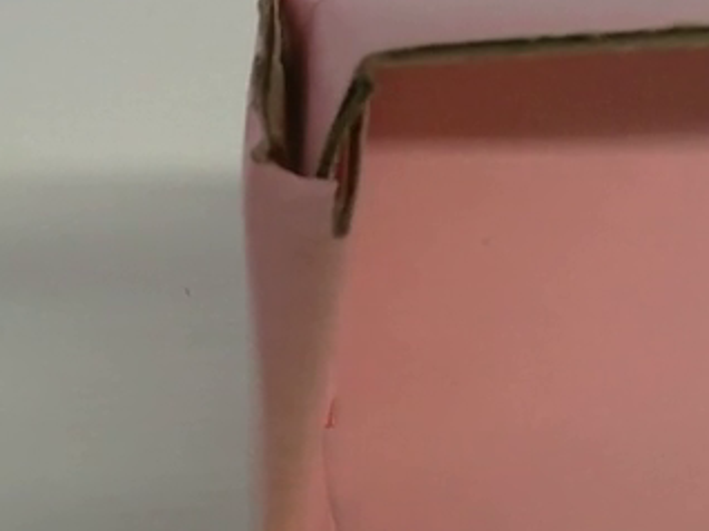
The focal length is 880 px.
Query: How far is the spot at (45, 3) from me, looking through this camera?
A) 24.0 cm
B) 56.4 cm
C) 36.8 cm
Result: C
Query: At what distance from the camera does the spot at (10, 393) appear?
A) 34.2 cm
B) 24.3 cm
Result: B
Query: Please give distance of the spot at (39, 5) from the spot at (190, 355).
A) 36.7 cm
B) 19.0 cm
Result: B
